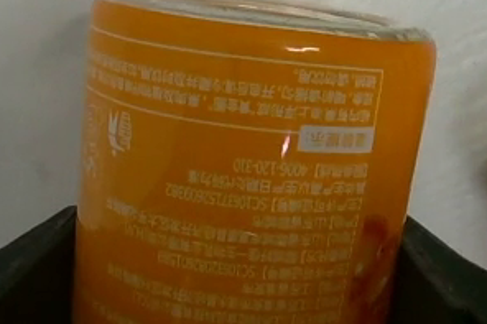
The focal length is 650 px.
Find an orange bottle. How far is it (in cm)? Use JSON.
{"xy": [254, 125], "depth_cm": 9.3}
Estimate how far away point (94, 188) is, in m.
0.108
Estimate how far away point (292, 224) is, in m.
0.097
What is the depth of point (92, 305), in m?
0.111
